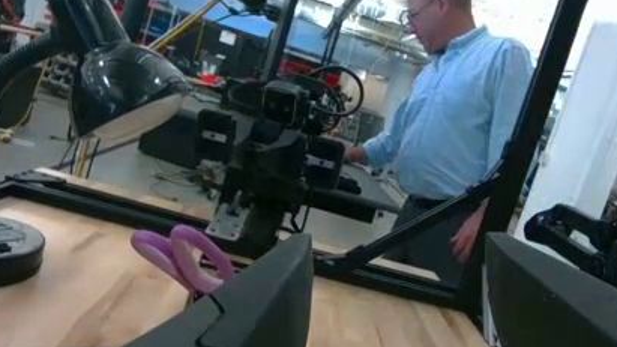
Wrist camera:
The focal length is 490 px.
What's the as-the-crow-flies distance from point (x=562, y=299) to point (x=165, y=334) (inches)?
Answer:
That's roughly 2.2 inches.
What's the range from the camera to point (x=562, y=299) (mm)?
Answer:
Approximately 70 millimetres.
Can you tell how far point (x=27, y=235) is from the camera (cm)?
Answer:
49.3 centimetres, roughly.
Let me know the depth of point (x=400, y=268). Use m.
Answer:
0.707 metres from the camera.
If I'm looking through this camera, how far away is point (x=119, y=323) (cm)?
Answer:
42.4 centimetres.
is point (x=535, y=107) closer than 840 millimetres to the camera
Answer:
Yes
